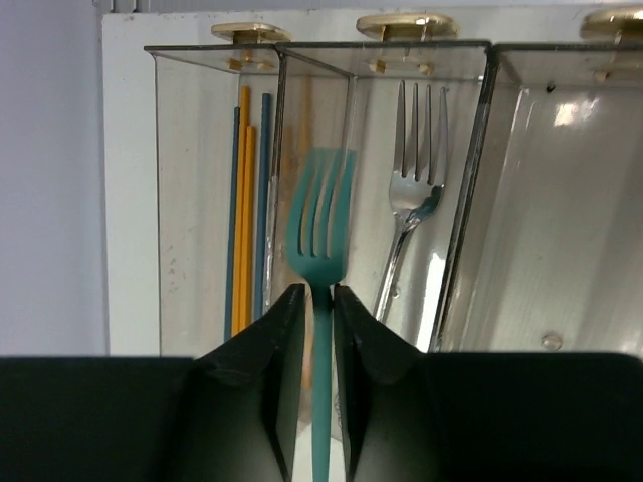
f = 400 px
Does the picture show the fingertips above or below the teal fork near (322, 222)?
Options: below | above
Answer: below
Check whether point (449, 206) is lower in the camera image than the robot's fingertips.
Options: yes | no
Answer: no
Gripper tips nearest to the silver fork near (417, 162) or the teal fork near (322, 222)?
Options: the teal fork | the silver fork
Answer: the teal fork
